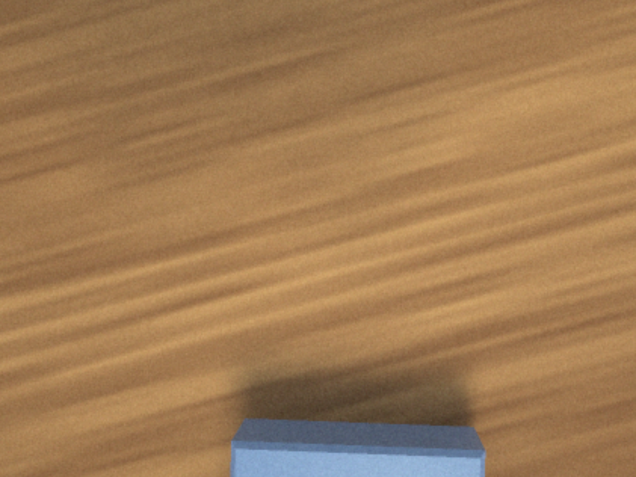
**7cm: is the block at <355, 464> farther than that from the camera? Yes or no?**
yes

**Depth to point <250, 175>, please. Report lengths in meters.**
0.156m

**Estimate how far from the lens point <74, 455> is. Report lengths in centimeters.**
16.3cm

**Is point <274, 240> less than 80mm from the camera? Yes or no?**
no

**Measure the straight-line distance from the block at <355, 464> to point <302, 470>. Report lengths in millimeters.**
12mm

